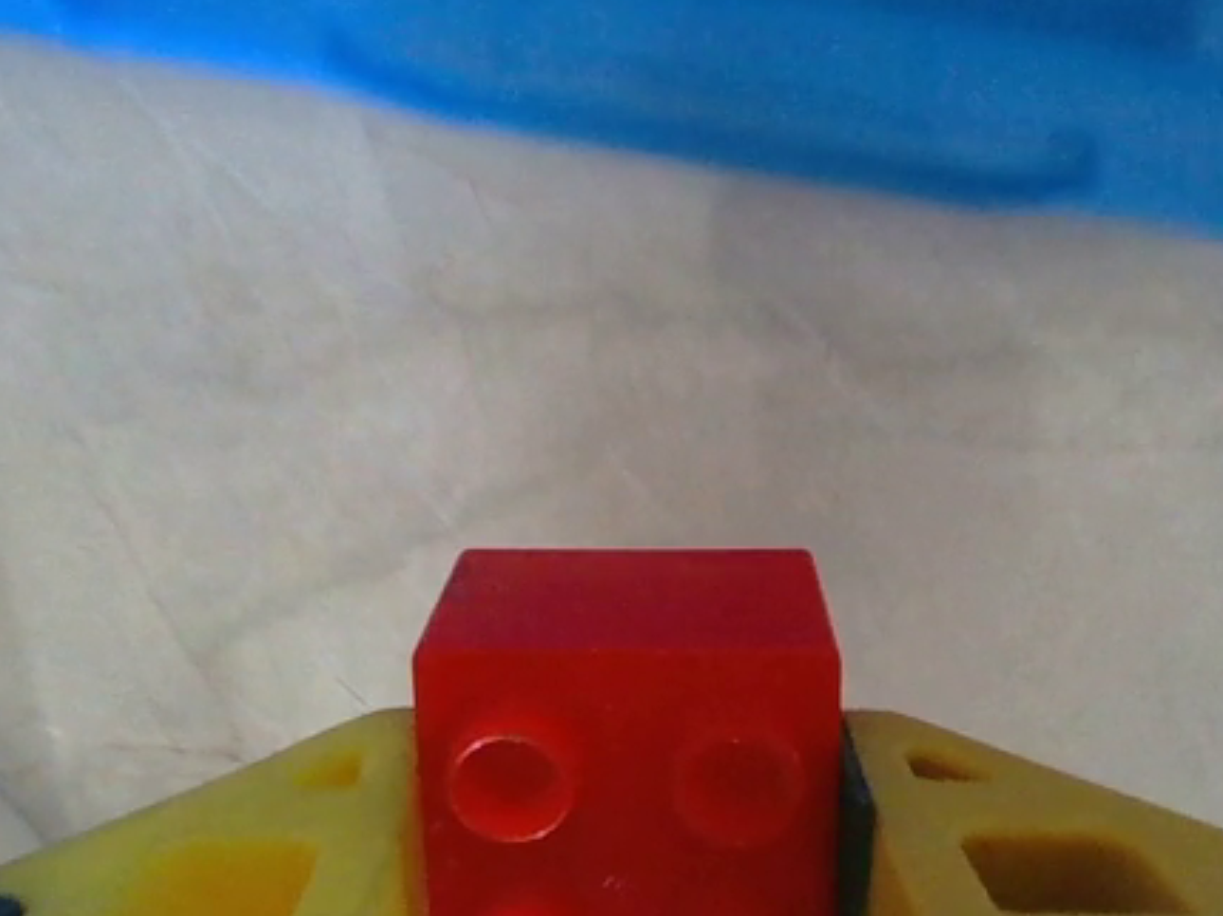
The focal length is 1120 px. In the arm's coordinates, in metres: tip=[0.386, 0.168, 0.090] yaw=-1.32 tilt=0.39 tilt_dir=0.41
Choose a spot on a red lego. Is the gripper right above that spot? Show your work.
Red lego: pixel (629, 667)
Going straight down, the gripper lands at: (638, 777)
Offset right in the picture ≈ 0.000 m
Offset up in the picture ≈ 0.013 m
Picture right, in the arm's axes = (cos(yaw), sin(yaw)) = (cos(-1.32), sin(-1.32)) = (0.248, -0.969)
Picture up, in the arm's axes = (-sin(yaw), cos(yaw)) = (0.969, 0.248)
Move = offset right × picture right + offset up × picture up = 0.000 × (0.248, -0.969) + 0.013 × (0.969, 0.248) = (0.013, 0.003) m
Goal = tip + move = (0.386, 0.168) + (0.013, 0.003) = (0.399, 0.171) m
Distance to move = √(0.013² + 0.003²) = 0.013 m
Lined up (within 0.02 m)? 0.013 < 0.02, so yes
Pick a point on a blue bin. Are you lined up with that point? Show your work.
Blue bin: pixel (721, 98)
Going straight down, the gripper lands at: (638, 777)
Offset right in the picture ≈ 0.009 m
Offset up in the picture ≈ 0.058 m
Picture right, in the arm's axes = (cos(yaw), sin(yaw)) = (cos(-1.32), sin(-1.32)) = (0.248, -0.969)
Picture up, in the arm's axes = (-sin(yaw), cos(yaw)) = (0.969, 0.248)
Move = offset right × picture right + offset up × picture up = 0.009 × (0.248, -0.969) + 0.058 × (0.969, 0.248) = (0.058, 0.006) m
Goal = tip + move = (0.386, 0.168) + (0.058, 0.006) = (0.444, 0.174) m
Distance to move = √(0.058² + 0.006²) = 0.058 m
Lined up (within 0.02 m)? 0.058 ≥ 0.02, so no
